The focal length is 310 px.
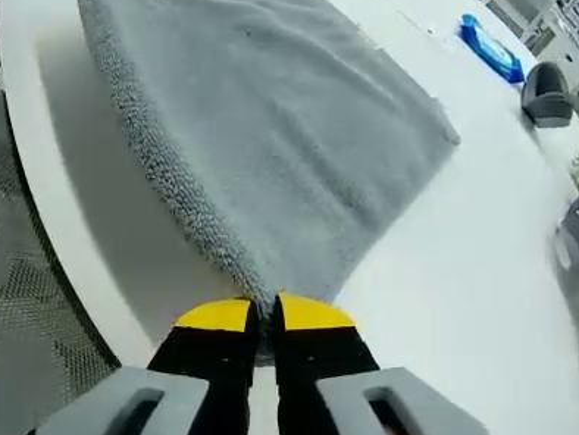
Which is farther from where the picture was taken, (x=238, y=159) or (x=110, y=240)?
(x=238, y=159)

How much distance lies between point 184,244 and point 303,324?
13.3 cm

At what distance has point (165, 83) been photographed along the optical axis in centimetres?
23.0

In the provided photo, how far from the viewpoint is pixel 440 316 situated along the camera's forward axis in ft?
0.819

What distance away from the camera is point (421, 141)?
0.313 meters

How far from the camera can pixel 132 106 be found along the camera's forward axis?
0.460 ft

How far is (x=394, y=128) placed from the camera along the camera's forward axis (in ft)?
1.005

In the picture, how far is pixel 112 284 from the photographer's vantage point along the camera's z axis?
0.180 meters

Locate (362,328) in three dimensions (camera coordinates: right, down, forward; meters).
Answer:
(0.056, 0.086, 0.225)

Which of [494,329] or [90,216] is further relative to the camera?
[494,329]

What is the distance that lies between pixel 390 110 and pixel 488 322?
0.839 feet

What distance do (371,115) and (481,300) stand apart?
0.228m

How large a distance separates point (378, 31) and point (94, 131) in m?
0.387

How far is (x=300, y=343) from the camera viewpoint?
0.284 ft

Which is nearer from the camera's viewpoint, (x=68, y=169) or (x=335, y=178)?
(x=68, y=169)

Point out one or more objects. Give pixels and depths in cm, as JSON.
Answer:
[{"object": "towel", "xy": [269, 124], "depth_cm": 25.2}, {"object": "table", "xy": [475, 256], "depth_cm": 28.6}]

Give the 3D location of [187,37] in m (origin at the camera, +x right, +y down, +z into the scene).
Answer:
(-0.100, -0.176, 0.258)

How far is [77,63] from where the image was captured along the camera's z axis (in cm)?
21.6
